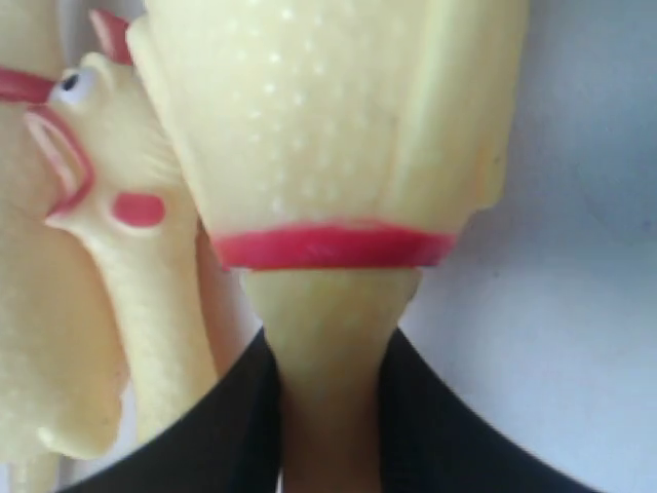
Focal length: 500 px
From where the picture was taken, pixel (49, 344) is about 148 mm away.
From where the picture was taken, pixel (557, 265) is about 139 mm away.
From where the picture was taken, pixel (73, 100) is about 152 mm away.
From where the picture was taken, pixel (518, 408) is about 144 mm away.
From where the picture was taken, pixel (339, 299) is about 87 mm away.
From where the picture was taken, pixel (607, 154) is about 134 mm away.
